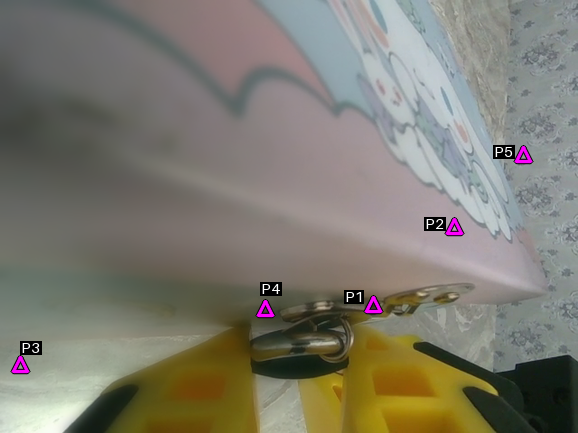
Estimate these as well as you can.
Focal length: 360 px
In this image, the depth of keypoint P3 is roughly 0.108 meters.
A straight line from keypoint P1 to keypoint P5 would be 0.597 meters long.
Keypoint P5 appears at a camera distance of 0.550 meters.
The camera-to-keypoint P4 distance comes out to 0.075 meters.
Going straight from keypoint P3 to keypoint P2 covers 0.129 meters.
